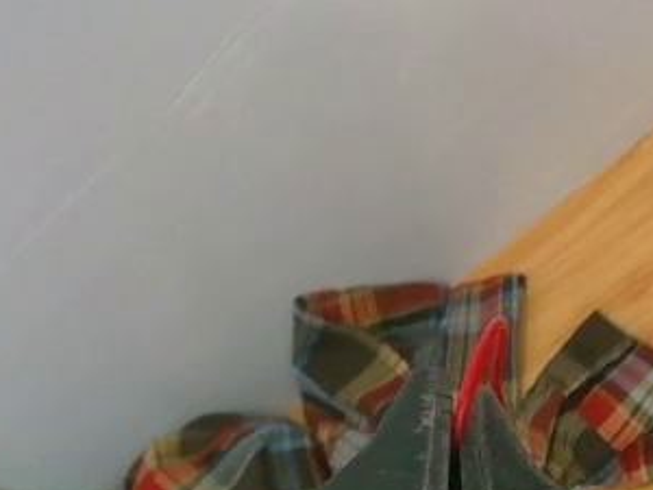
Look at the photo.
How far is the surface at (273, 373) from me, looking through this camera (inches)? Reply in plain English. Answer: Close to 26.4 inches.
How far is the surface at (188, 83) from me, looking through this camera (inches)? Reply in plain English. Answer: Close to 20.4 inches.
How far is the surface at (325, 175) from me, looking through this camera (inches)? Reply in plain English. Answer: Close to 22.5 inches.
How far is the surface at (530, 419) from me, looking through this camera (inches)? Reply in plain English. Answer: Close to 20.6 inches.
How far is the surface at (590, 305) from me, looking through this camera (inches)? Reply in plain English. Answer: Close to 22.1 inches.
